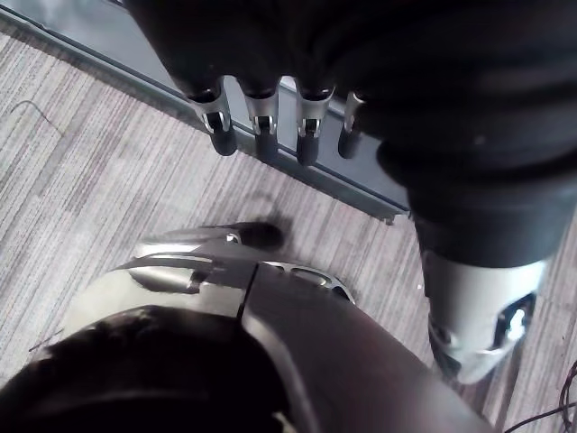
Estimate the distance that separates pixel (398, 245) and pixel (441, 247).
[A] 0.078 m
[B] 0.297 m
[C] 0.579 m
[D] 0.152 m
C
Need depth of pixel (538, 107) from the camera.
[A] 0.098 m
[B] 0.049 m
B
Checking: how far is pixel (398, 245) from my camera right now?
[A] 0.624 m
[B] 0.303 m
A
